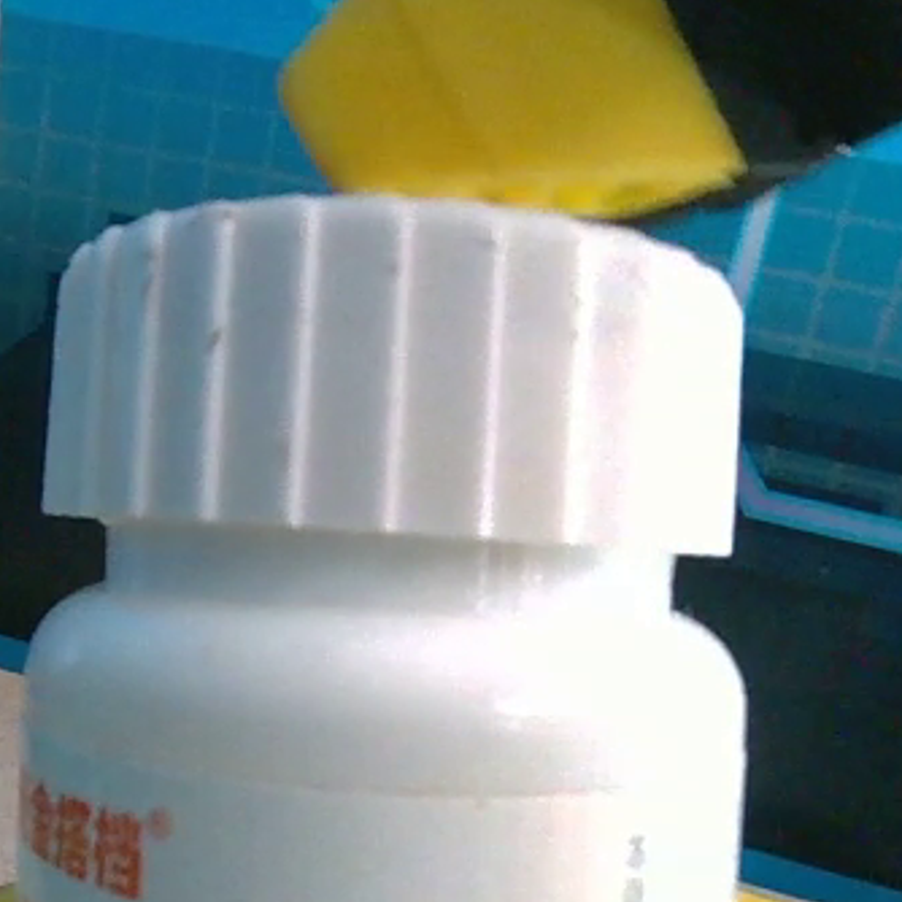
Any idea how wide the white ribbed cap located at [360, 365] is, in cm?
I'd estimate 1.5 centimeters.

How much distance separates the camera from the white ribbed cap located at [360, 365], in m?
Somewhere near 0.046 meters.

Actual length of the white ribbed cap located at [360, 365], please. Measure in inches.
Probably 1.4 inches.

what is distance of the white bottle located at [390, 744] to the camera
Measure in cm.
4.4 centimeters.

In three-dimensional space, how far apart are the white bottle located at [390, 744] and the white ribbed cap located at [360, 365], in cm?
About 1.6 centimeters, straight-line.

